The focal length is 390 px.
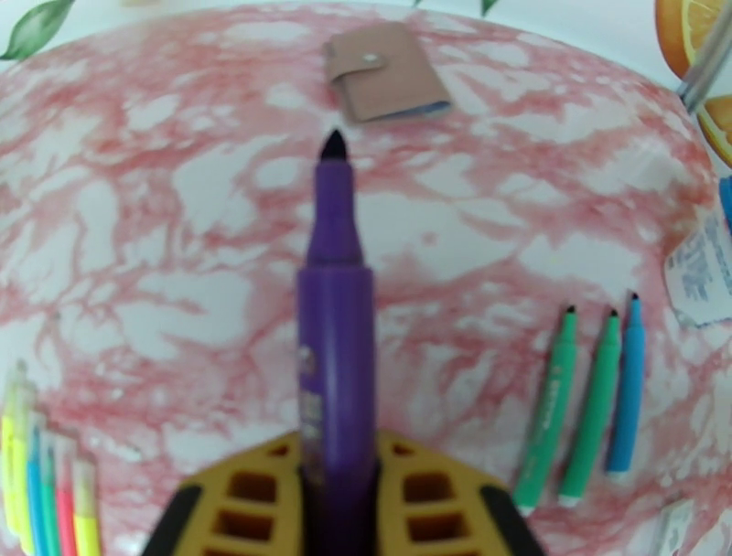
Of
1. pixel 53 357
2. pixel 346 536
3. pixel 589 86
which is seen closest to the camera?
pixel 346 536

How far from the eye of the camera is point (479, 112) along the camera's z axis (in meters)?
0.261

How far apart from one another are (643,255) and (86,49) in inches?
23.93

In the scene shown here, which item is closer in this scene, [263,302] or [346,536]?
[346,536]

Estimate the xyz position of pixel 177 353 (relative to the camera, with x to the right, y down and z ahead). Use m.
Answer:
(-0.094, 0.049, 0.192)

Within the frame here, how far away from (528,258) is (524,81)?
0.176 meters

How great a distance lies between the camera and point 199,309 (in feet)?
0.663

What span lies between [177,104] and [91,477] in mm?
278

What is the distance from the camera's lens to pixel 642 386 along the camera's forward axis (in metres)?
0.180

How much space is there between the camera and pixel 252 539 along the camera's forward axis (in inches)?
2.36

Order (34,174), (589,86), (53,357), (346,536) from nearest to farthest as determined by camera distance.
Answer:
(346,536) < (53,357) < (34,174) < (589,86)

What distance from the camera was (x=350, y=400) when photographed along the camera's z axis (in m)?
0.062

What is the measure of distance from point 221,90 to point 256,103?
38 millimetres

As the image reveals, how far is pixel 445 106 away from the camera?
25.1cm

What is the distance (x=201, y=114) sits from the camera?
0.259 m

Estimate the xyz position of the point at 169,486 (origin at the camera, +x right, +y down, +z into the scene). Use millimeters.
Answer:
(-96, 121, 162)

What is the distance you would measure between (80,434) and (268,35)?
1.157 ft

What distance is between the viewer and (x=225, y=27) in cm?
30.9

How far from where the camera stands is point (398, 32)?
27.1 centimetres

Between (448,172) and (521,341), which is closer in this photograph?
(521,341)

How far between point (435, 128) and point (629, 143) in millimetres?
197

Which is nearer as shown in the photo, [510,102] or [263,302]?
[263,302]

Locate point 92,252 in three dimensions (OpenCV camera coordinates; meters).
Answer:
(-0.172, -0.008, 0.216)
